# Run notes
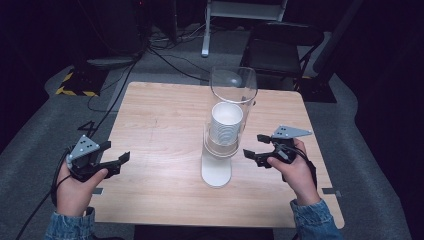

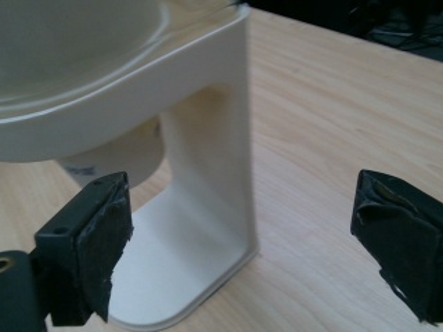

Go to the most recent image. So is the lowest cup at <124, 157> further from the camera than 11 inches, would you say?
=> no
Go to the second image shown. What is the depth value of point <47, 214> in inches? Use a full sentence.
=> In camera coordinates, point <47, 214> has a depth of 11.8 inches.
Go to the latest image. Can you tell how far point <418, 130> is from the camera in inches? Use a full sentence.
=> Point <418, 130> appears at a camera distance of 12.7 inches.
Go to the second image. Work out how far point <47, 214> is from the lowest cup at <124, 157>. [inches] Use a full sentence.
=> The Euclidean distance from point <47, 214> to the lowest cup at <124, 157> measures 8.3 inches.
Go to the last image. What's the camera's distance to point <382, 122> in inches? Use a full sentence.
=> The distance from the camera to point <382, 122> is 13.3 inches.
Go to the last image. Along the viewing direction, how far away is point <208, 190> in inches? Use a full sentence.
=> The distance between the camera and point <208, 190> comes out to 8.7 inches.
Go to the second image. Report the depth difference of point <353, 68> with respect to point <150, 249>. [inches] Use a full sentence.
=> Subtracting the depth of point <150, 249> from that of point <353, 68> gives 6.5 inches.
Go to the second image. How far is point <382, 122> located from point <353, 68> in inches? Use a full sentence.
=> Point <382, 122> and point <353, 68> sit about 4.5 inches from each other.
